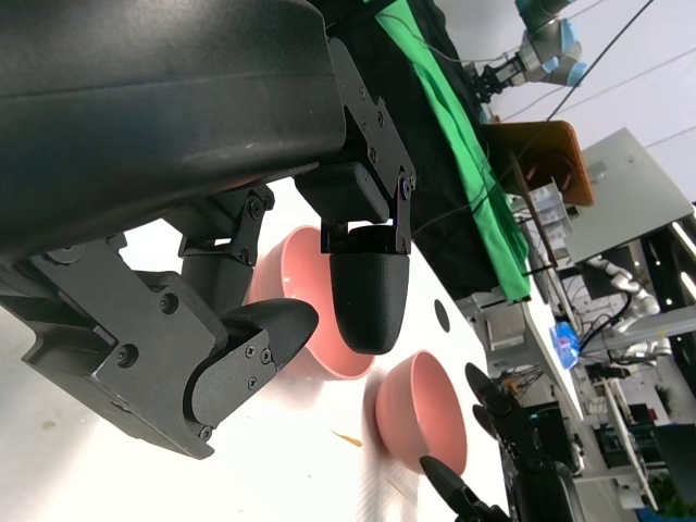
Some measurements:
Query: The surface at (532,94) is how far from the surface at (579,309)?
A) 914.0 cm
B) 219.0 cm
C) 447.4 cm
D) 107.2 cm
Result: B)
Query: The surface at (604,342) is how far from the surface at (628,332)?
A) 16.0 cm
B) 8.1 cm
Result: A)
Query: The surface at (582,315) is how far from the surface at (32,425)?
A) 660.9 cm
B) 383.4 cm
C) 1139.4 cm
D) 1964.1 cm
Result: B)
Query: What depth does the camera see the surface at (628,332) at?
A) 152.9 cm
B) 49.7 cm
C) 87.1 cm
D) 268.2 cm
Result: D)
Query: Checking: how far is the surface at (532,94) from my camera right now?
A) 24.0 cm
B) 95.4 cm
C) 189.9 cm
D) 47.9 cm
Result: C)
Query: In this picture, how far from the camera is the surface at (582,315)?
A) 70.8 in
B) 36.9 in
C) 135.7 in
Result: C)
